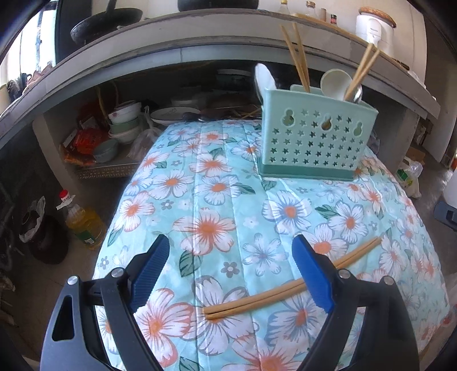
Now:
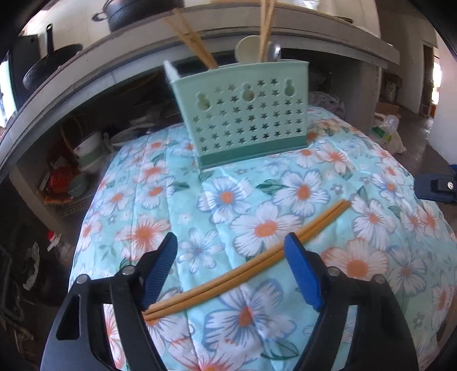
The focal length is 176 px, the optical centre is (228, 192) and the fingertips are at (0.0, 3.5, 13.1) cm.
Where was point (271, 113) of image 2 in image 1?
[337, 145]
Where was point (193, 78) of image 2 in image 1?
[288, 93]
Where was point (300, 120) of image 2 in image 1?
[355, 157]
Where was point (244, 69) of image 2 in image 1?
[332, 102]
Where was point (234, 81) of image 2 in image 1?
[320, 109]
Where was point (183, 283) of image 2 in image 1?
[249, 284]
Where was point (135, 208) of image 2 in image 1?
[196, 200]
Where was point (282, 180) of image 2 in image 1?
[336, 208]
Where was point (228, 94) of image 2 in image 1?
[311, 119]
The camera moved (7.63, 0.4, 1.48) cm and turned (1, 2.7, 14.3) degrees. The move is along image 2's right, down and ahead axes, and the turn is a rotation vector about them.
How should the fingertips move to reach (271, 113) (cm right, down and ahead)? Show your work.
Same point in image 1: (337, 145)
Lens distortion: too large to triangulate
Depth ≈ 22.4 cm
Right of the camera ≈ 6.0 cm
Down from the camera ≈ -11.1 cm
From the fingertips = (right, down, depth) - fingertips = (6.0, -11.1, 22.4) - (0.0, 3.5, 13.1) = (6.0, -14.6, 9.3) cm
Between the fingers? no
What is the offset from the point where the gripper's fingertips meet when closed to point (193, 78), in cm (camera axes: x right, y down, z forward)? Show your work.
Same point in image 1: (288, 93)
Lens distortion: too large to triangulate
Depth ≈ 17.6 cm
Right of the camera ≈ -4.2 cm
Down from the camera ≈ -13.7 cm
From the fingertips = (right, down, depth) - fingertips = (-4.2, -13.7, 17.6) - (0.0, 3.5, 13.1) = (-4.2, -17.2, 4.5) cm
Between the fingers? no
